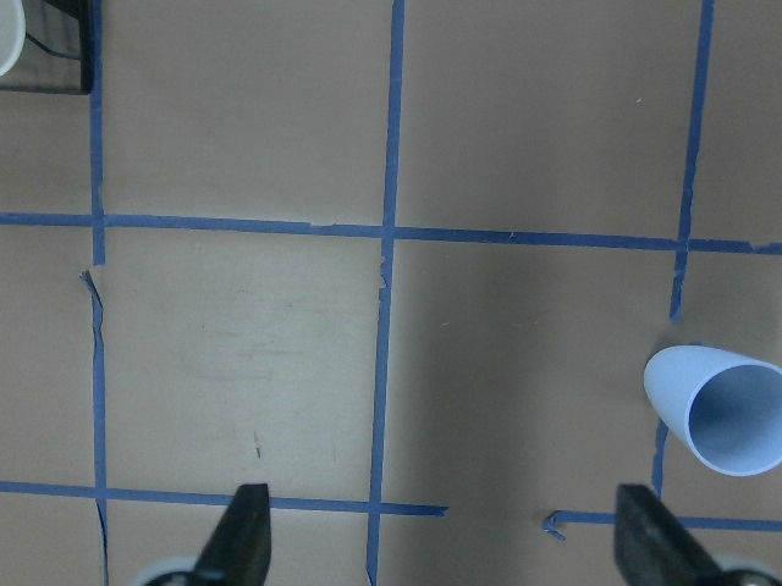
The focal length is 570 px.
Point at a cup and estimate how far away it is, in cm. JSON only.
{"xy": [717, 397], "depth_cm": 45.6}
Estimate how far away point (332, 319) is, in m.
0.47
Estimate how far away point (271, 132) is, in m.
0.46
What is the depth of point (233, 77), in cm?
45.3
